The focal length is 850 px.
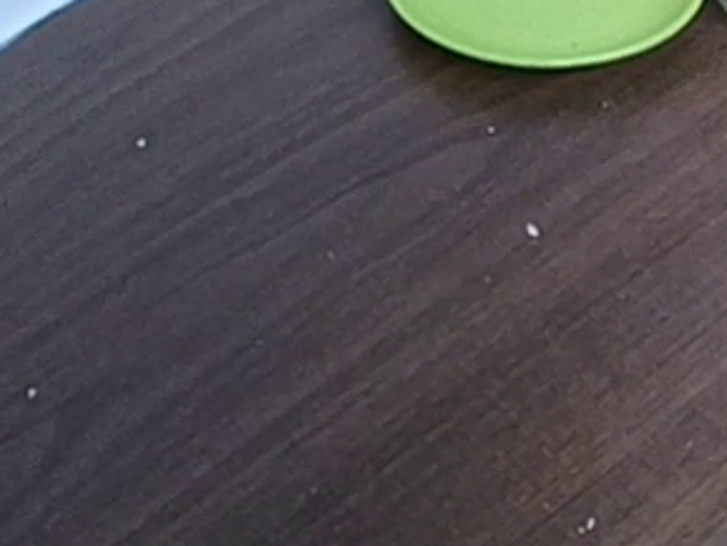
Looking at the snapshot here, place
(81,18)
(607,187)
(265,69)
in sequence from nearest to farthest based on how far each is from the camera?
(607,187) → (265,69) → (81,18)

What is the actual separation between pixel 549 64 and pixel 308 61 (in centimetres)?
11.3

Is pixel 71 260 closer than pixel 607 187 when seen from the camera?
No

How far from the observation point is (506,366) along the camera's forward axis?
28.3cm

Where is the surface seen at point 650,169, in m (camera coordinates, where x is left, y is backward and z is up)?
(-0.112, -0.319, 0.042)

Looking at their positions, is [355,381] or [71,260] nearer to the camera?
[355,381]

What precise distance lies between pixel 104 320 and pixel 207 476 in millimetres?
82

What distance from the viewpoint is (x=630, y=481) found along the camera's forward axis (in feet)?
0.830

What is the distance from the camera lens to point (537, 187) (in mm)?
322

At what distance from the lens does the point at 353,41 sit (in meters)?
0.386

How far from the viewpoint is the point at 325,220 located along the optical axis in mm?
330

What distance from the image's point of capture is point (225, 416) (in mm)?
290

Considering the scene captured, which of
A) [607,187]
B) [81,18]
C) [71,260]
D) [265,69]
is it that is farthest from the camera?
[81,18]

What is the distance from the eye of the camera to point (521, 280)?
30.0 cm

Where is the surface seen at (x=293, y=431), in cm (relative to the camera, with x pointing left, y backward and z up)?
(2.4, -28.3, -5.3)

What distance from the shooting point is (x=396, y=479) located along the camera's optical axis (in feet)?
0.877

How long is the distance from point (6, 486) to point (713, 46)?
34.7 centimetres

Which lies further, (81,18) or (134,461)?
(81,18)

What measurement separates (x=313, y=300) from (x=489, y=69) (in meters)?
0.133

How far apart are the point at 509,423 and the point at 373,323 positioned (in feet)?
0.203

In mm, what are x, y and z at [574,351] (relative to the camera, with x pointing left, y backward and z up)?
(-72, -281, -26)

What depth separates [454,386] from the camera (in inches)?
11.10

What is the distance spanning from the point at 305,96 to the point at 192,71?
0.064 meters
